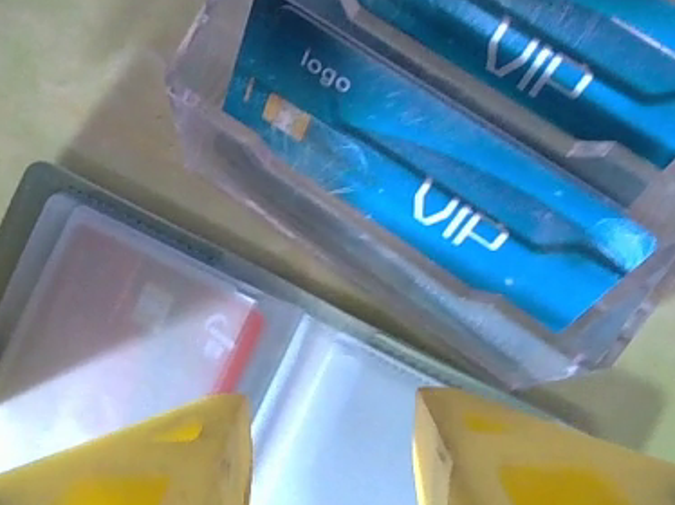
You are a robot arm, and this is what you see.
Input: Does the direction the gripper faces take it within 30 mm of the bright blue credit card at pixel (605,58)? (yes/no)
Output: No.
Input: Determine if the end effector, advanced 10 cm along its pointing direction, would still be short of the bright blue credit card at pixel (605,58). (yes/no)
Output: No.
